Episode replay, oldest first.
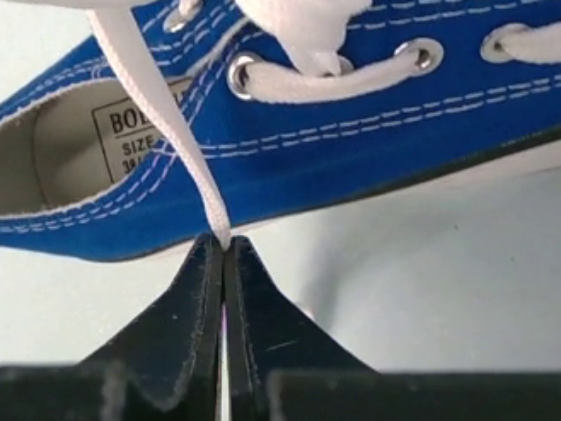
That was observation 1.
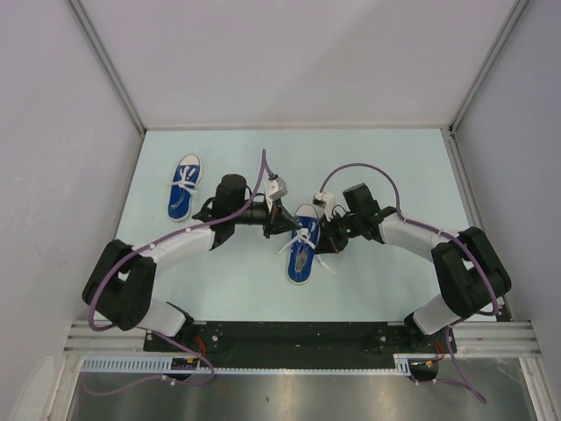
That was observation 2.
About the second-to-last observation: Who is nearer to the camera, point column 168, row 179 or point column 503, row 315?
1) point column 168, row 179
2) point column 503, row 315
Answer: 1
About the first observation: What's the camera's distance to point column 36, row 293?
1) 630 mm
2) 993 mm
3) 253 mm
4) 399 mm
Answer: 3
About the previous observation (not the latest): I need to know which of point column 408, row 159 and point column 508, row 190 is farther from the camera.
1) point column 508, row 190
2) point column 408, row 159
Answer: 1
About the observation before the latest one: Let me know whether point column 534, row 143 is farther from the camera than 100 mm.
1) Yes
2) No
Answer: 1
